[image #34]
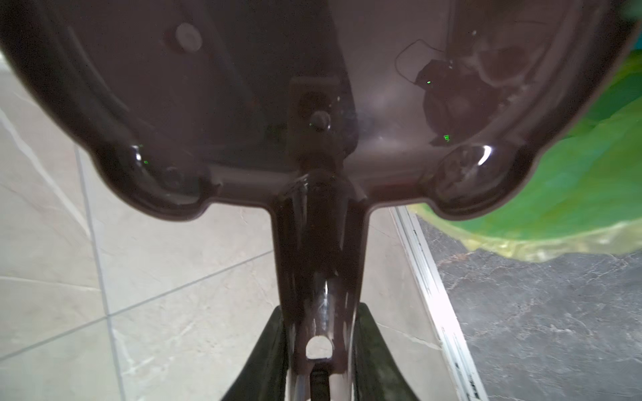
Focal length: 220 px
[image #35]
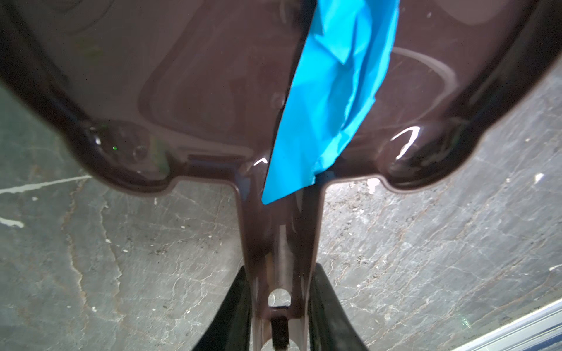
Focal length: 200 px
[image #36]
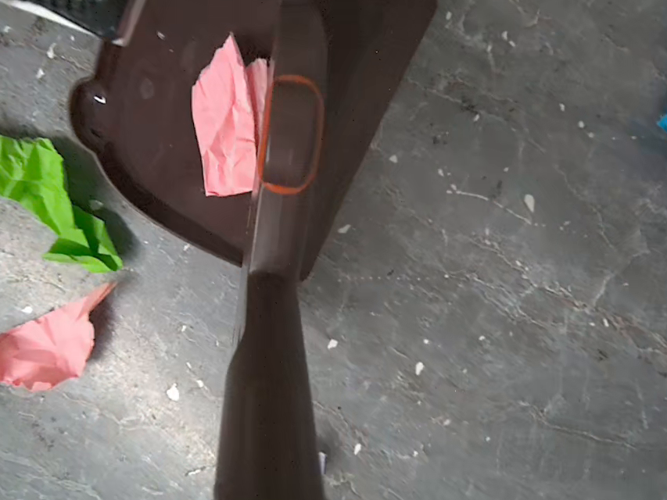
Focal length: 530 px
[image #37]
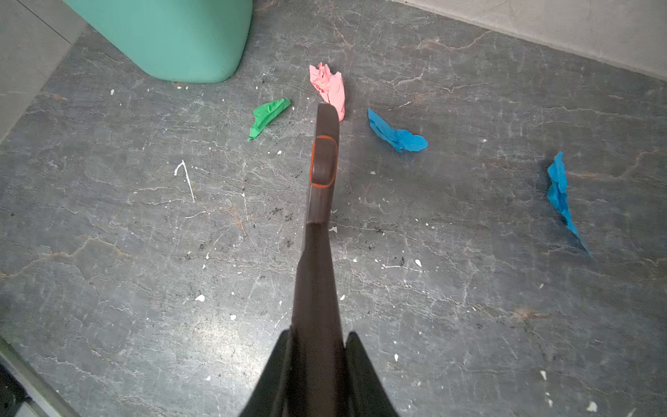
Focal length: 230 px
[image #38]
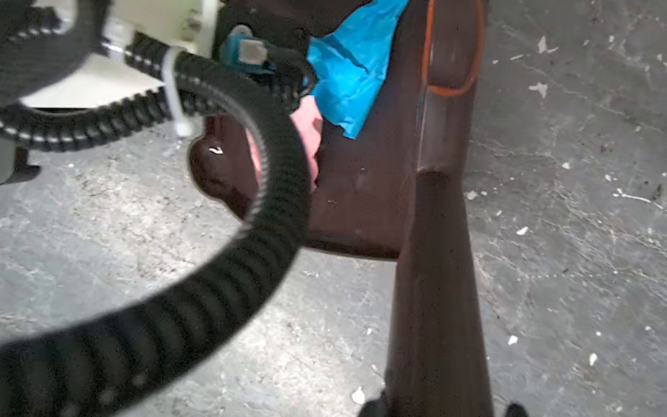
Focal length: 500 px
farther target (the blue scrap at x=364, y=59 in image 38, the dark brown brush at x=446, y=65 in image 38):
blue scrap
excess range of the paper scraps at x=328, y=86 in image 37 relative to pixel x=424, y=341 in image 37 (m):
0.070
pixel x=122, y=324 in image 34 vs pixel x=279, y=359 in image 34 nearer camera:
pixel x=279, y=359 in image 34
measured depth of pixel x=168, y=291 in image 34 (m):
0.263
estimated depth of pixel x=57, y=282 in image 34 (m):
0.220
